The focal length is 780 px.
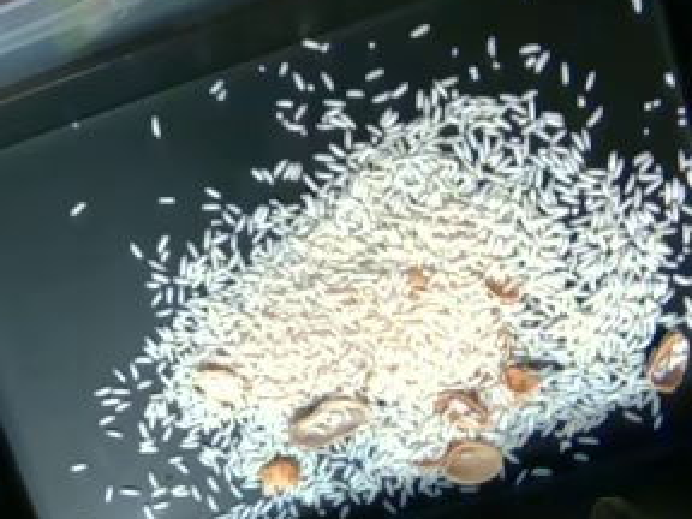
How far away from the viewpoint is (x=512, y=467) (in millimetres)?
282

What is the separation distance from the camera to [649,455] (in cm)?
28.7

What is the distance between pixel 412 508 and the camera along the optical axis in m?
0.281

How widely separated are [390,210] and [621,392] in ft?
0.324

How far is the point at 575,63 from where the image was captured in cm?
26.3

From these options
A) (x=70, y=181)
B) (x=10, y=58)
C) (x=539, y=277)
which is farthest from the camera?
(x=539, y=277)

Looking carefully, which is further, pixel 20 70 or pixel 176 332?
pixel 176 332

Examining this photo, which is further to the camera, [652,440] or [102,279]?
[652,440]

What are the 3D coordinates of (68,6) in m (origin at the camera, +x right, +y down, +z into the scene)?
(-0.056, -0.052, 0.153)

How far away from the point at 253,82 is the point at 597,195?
0.116 m

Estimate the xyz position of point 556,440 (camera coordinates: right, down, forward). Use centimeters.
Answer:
(6.9, 6.2, 28.2)

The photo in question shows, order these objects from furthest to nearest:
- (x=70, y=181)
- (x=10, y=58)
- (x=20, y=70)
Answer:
1. (x=70, y=181)
2. (x=20, y=70)
3. (x=10, y=58)

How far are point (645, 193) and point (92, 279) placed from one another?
18.2cm

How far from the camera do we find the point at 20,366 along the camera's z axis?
0.848 feet

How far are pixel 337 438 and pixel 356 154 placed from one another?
9.7 cm

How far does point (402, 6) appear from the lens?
0.255 m

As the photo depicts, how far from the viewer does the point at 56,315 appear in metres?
0.257

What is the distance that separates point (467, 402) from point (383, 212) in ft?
0.232

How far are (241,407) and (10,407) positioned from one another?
0.271 feet

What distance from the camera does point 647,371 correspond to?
0.281 m

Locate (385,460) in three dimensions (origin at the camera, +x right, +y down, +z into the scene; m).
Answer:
(0.013, 0.069, 0.276)

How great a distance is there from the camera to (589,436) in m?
0.283
